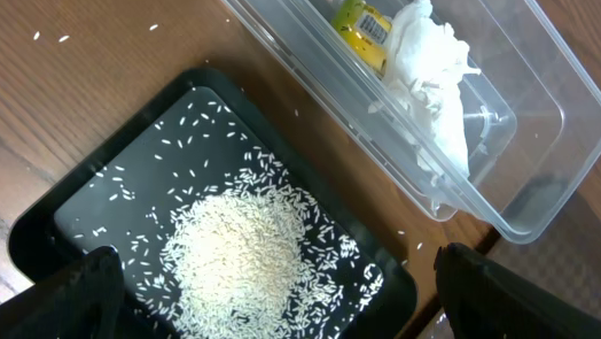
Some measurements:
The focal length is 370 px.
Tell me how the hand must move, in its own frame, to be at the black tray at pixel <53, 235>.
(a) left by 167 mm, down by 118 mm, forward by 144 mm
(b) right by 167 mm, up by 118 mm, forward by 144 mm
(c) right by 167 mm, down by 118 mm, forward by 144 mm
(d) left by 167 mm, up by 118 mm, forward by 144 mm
(a) left by 167 mm, down by 118 mm, forward by 144 mm
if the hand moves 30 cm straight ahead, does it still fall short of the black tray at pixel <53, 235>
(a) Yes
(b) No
(b) No
